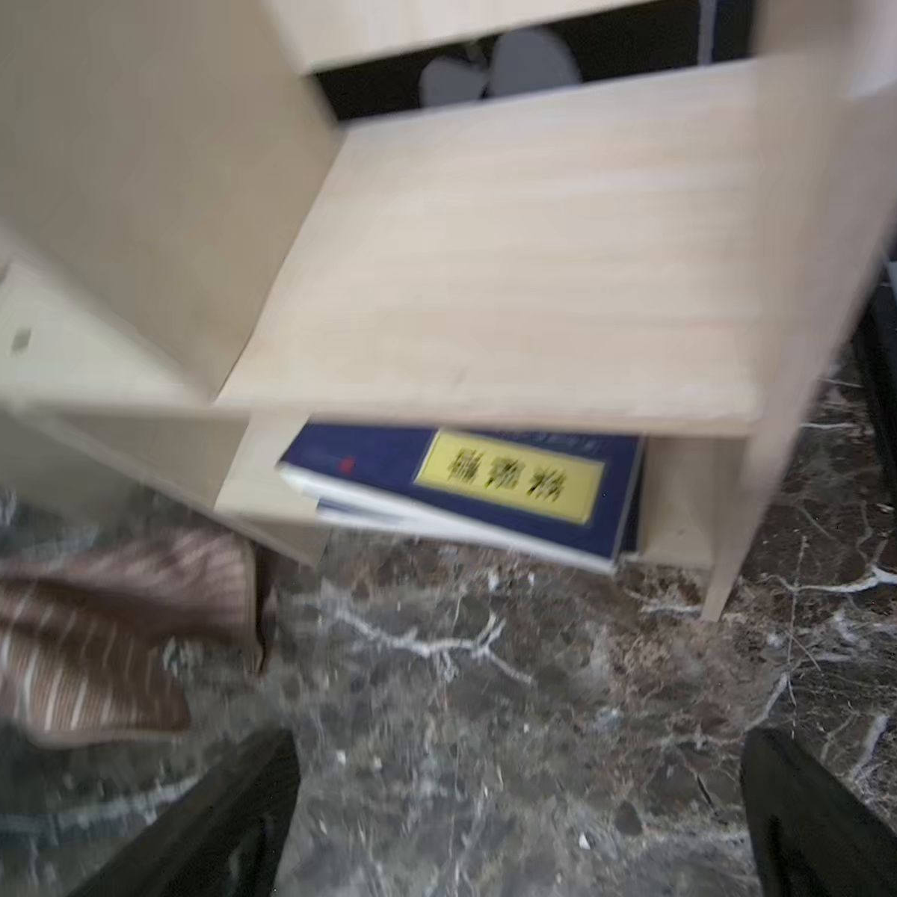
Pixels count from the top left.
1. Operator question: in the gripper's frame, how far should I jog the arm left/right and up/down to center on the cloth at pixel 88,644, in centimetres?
Left by 25.5cm and down by 13.8cm
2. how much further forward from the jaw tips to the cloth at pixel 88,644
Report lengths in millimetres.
Approx. 158mm
